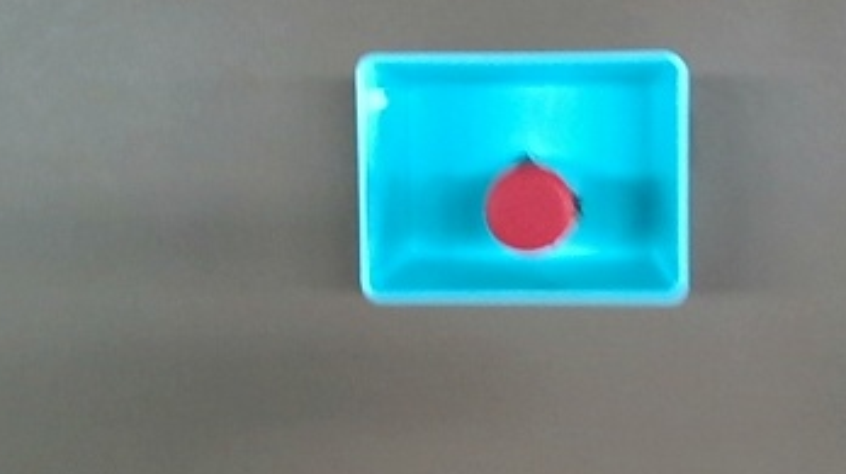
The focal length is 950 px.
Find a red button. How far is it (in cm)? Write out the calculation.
Position in the image: (526, 210)
Opposite edges: (498, 177), (560, 239)
Span in pixels = sqrt((560 - 498)^2 + (239 - 177)^2) = 88 px
True span: about 3.7 cm
Depth = focal length * true span / span in pixels = 950 * 3.7 / 88 = 39.9 cm
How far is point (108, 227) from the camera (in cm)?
49.0
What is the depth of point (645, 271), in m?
0.454
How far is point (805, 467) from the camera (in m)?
0.486
